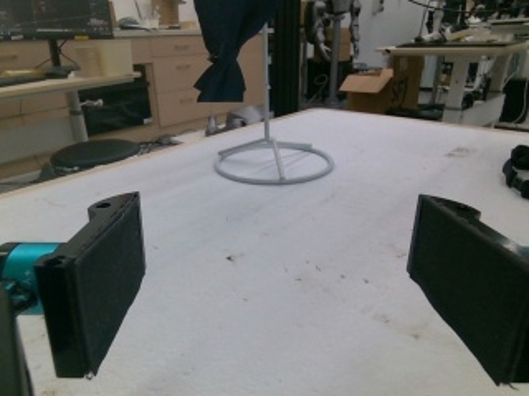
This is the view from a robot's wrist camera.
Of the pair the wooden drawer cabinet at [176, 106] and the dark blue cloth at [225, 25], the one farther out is the wooden drawer cabinet.
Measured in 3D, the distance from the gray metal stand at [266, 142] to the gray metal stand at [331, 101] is 3.23 m.
